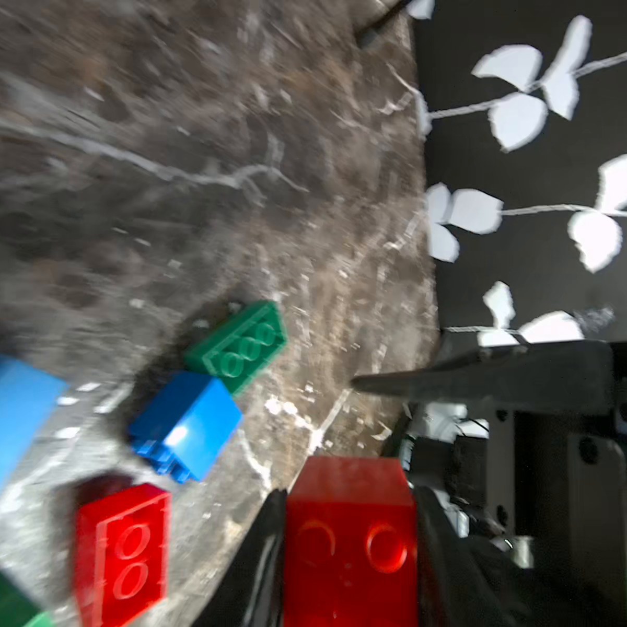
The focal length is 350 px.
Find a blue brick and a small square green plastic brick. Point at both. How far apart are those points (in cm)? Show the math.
Blue brick: pixel (181, 432), depth ≈ 16.8 cm
Small square green plastic brick: pixel (241, 347), depth ≈ 21.3 cm
Gap in the image plane ≈ 3.6 cm
Depth gap = 21.3 − 16.8 = 4.5 cm
Total distance = √(gap in the image plane² + depth gap²) = √(3.6² + 4.5²) = 5.8 cm
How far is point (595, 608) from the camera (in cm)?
10.3
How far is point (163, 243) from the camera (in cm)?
19.2
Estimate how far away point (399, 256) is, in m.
0.504
